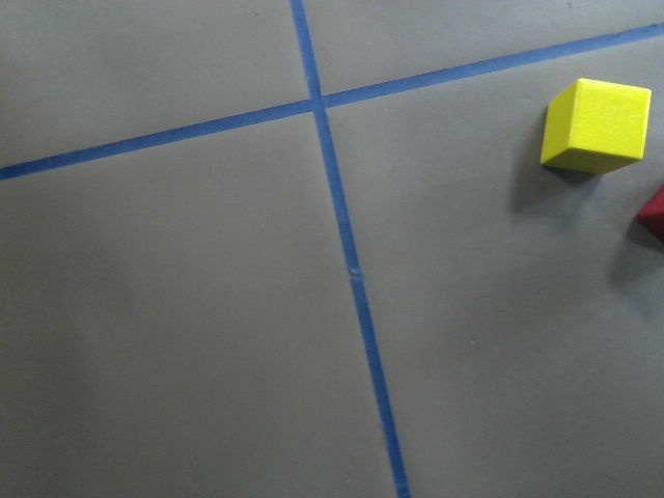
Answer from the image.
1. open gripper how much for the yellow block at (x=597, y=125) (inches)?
2.7
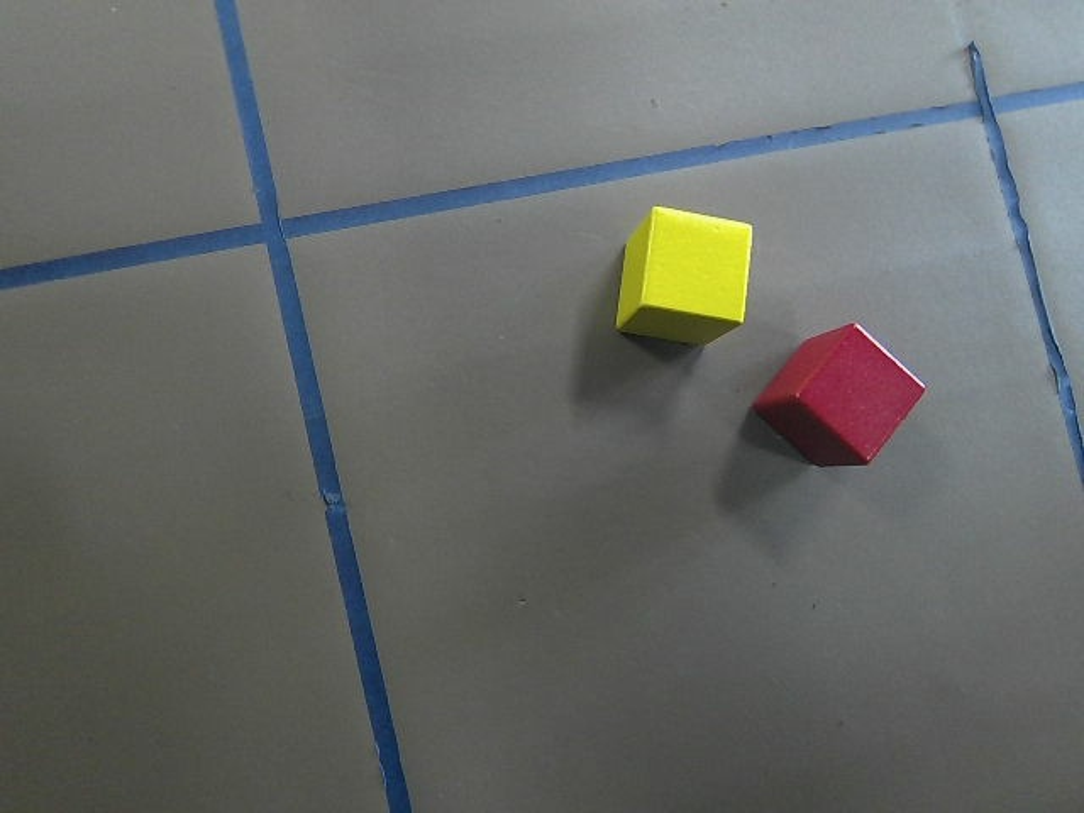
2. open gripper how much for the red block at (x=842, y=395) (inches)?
2.6
